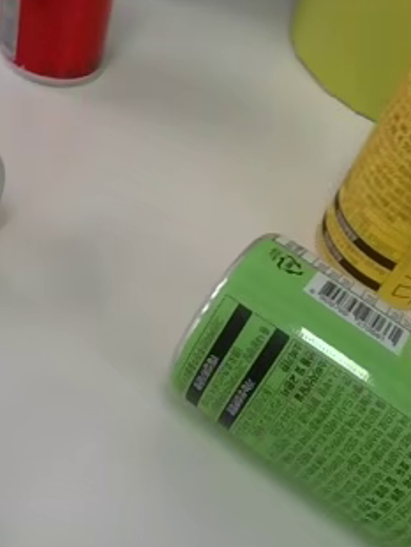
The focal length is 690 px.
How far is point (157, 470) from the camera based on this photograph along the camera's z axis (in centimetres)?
22.4

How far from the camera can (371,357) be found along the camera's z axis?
0.655 ft

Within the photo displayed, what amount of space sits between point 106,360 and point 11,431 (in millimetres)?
45

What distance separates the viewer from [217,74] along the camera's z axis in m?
0.40

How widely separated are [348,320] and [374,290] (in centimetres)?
10.0

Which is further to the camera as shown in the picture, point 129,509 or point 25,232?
point 25,232

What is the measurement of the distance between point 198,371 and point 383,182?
116mm

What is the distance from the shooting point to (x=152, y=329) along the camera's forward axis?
0.26 metres

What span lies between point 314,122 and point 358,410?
232 millimetres

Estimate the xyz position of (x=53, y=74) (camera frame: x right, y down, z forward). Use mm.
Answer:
(-73, -95, 343)

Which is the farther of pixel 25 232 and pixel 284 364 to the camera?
pixel 25 232

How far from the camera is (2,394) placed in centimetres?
22.7

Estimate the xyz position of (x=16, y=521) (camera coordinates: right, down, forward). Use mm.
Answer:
(-57, 75, 199)

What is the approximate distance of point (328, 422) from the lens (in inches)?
7.77

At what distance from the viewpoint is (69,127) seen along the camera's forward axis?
0.33 meters

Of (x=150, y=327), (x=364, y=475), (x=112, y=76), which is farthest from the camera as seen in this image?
(x=112, y=76)

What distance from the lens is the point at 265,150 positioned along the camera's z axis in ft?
1.19

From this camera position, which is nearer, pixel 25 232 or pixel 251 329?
pixel 251 329

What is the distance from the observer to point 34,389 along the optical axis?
0.23 meters

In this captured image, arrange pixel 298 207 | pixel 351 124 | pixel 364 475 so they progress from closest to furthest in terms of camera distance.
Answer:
pixel 364 475 → pixel 298 207 → pixel 351 124

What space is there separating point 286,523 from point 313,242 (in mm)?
141

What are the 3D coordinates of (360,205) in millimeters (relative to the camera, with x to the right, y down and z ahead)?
(63, -27, 289)

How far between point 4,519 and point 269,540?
8.5cm
